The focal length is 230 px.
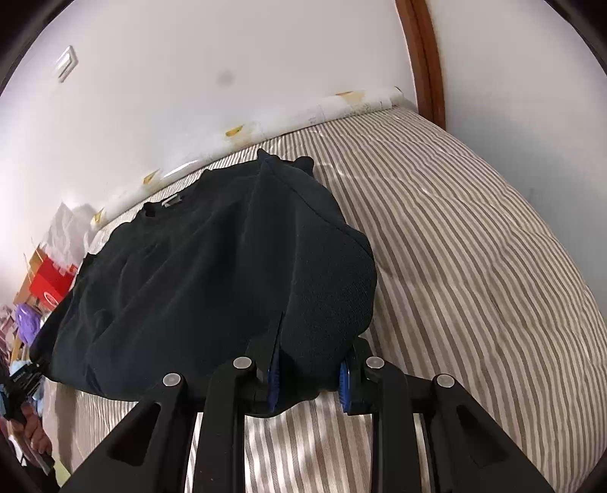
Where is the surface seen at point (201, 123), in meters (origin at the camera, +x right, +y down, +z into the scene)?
(-0.224, -0.271, 0.435)

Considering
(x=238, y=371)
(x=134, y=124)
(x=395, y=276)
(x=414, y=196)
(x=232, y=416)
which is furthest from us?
(x=134, y=124)

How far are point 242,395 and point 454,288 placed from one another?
0.539 feet

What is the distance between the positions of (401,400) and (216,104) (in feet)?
1.776

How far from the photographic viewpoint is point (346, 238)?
0.434 ft

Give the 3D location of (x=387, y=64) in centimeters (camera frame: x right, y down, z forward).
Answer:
(17.8, -39.8, 37.8)

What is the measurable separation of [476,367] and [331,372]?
0.352 ft

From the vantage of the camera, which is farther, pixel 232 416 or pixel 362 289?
pixel 362 289

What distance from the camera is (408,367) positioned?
130mm

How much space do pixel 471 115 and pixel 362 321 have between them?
1.768ft

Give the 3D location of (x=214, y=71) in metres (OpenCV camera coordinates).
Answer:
(-0.179, -0.355, 0.357)

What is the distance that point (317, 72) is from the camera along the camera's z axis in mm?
391

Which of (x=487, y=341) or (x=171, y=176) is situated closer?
(x=487, y=341)

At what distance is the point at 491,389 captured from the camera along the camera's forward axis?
0.319ft

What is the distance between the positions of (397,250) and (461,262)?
59 millimetres

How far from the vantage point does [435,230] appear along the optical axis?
19.5 cm

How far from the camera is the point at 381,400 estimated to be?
0.062m

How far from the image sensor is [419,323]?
149mm

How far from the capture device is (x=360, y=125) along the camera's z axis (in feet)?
1.304

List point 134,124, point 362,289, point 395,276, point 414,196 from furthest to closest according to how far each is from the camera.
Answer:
point 134,124
point 414,196
point 395,276
point 362,289

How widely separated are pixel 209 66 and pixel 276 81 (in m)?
0.147

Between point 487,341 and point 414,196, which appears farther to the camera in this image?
point 414,196

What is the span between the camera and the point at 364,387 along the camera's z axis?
0.075 meters
